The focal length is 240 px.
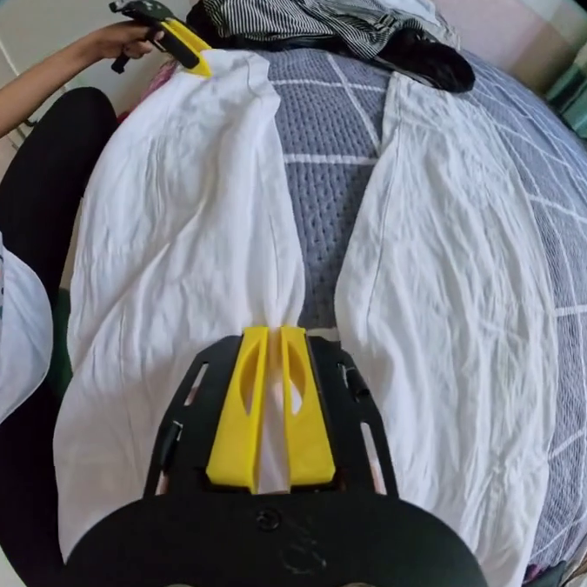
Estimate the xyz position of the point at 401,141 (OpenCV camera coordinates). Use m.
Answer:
(0.114, -0.166, 0.225)

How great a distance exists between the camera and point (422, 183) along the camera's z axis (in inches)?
8.16

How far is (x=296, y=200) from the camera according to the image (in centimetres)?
18.1

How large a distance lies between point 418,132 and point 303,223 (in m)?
0.209

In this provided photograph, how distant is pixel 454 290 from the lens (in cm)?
17.0

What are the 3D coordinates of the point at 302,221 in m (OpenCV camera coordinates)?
(0.006, -0.052, 0.176)

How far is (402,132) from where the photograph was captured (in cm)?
23.1

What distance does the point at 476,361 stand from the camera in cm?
15.0

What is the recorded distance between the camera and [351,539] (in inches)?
1.30

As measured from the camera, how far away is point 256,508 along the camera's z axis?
0.040 meters

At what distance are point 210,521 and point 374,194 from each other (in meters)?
0.219

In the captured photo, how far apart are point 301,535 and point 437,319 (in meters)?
0.169

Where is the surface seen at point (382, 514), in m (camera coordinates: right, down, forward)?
(0.021, 0.048, 0.038)

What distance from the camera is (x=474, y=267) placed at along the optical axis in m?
0.180

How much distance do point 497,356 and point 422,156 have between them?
207 millimetres

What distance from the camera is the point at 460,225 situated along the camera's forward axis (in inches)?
7.56

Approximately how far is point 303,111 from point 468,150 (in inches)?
8.23

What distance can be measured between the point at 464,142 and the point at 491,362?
27.9cm
